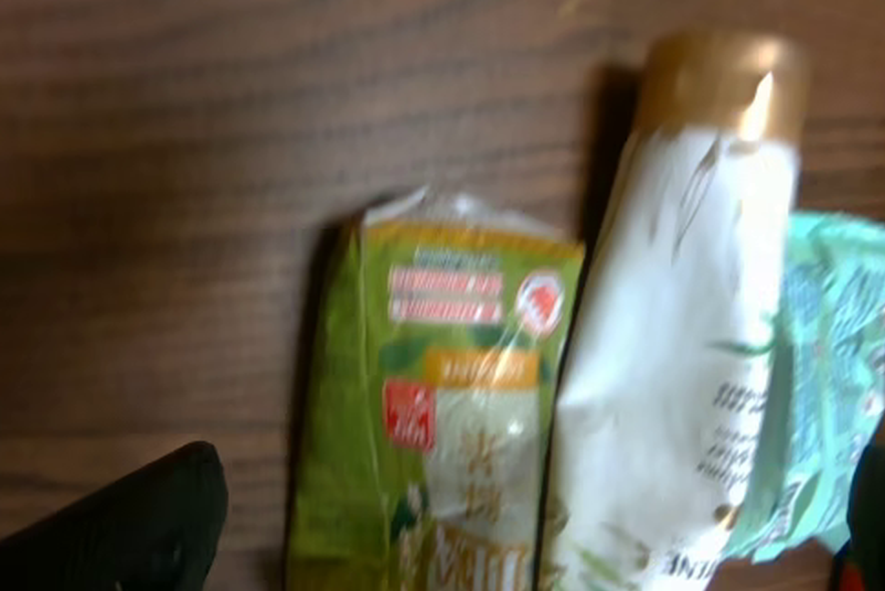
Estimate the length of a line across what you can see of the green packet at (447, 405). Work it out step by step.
Real size ≈ 5.9 cm
Opposite edges: (309, 383), (549, 422)
Size in pixels = √((549 − 309)² + (422 − 383)²) = 243 px
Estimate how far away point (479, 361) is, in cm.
13.0
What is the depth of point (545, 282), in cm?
13.6
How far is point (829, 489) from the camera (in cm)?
20.4
